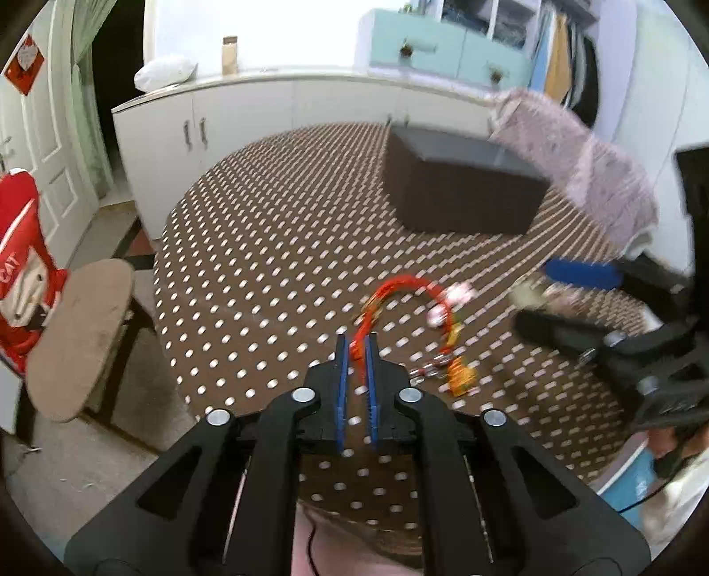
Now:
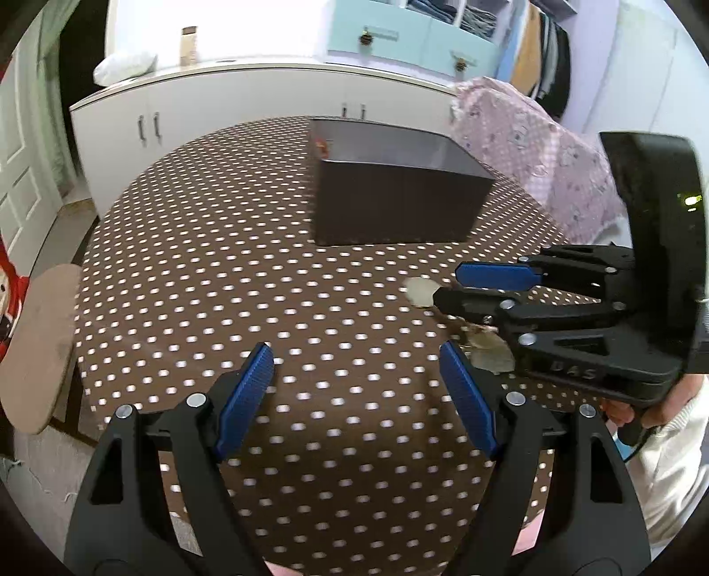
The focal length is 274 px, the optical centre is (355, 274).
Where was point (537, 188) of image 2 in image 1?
[574, 195]
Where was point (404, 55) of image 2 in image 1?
[442, 66]
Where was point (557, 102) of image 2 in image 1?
[588, 110]
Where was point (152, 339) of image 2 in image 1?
[252, 309]
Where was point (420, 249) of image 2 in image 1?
[488, 241]
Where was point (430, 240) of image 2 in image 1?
[495, 234]
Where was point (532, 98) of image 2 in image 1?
[565, 107]
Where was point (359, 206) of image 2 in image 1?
[442, 199]
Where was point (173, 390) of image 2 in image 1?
[279, 355]
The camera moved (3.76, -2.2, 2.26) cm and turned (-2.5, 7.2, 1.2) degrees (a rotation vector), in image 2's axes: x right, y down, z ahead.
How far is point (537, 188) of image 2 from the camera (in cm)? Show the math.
Same point in image 1: (574, 195)
Lens distortion: too large to triangulate
Depth by eye ≈ 66.2 cm
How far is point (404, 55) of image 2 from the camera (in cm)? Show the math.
Same point in image 1: (442, 66)
Lens distortion: too large to triangulate
Depth by eye ≈ 78.7 cm
